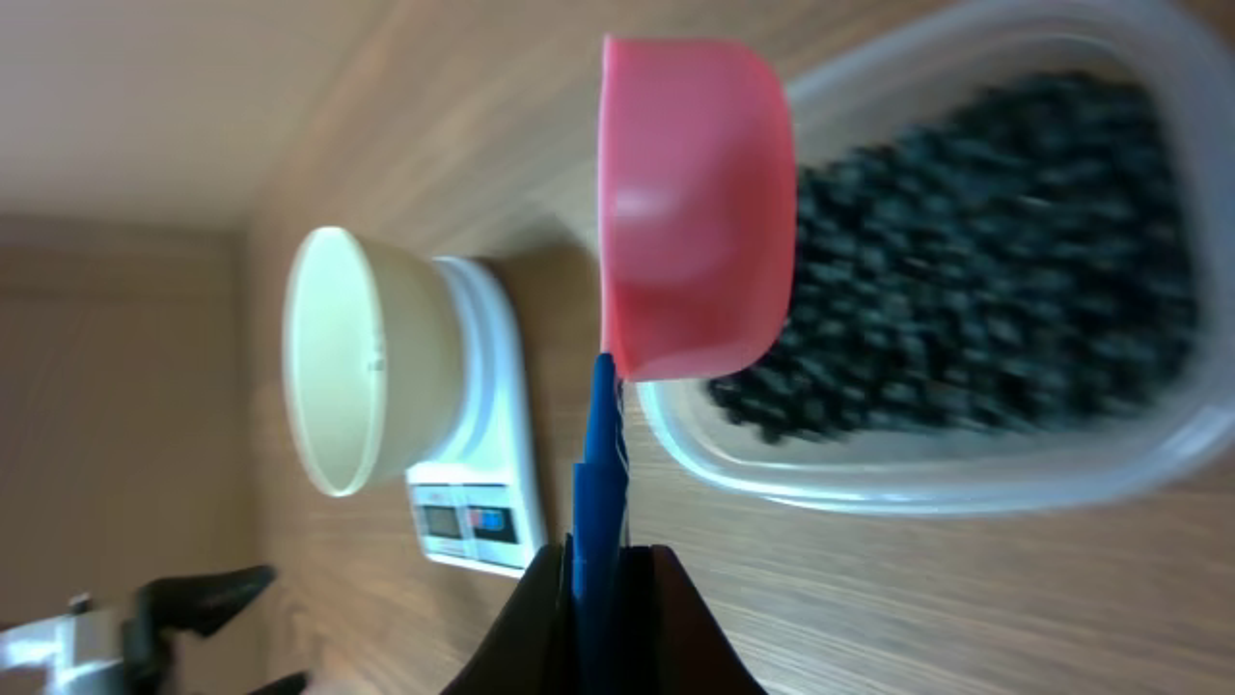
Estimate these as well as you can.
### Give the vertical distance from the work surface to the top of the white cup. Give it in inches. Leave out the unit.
4.1

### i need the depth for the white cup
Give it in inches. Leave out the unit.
13.0

